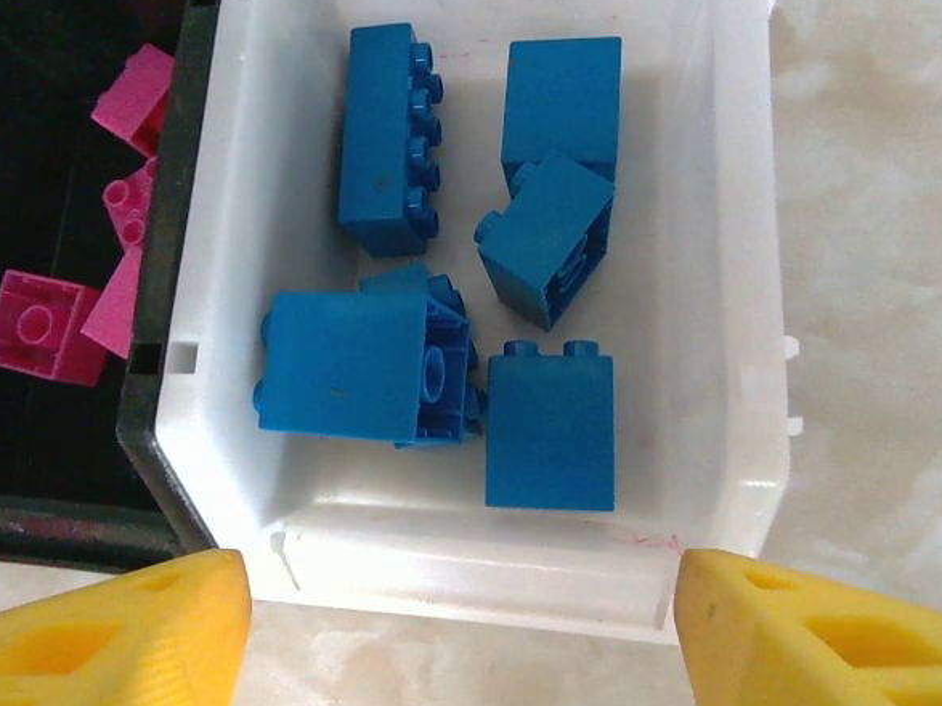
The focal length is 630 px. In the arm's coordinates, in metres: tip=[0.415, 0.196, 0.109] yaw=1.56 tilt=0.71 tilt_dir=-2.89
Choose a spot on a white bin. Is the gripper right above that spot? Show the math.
White bin: at (727, 273)
Spot straight below the gripper: (512, 550)
Error right in the picture ≈ 0.045 m
Error up in the picture ≈ 0.052 m
Picture right, in the arm's axes = (cos(yaw), sin(yaw)) = (cos(1.56), sin(1.56)) = (0.011, 1.000)
Picture up, in the arm's axes = (-sin(yaw), cos(yaw)) = (-1.000, 0.011)
Move = error right × picture right + error up × picture up = 0.045 × (0.011, 1.000) + 0.052 × (-1.000, 0.011) = (-0.052, 0.046) m
Target = tip + move = (0.415, 0.196) + (-0.052, 0.046) = (0.363, 0.242) m
Distance to move = √((-0.052)² + 0.046²) = 0.069 m
Lined up (within 0.02 m)? 0.069 ≥ 0.02, so no
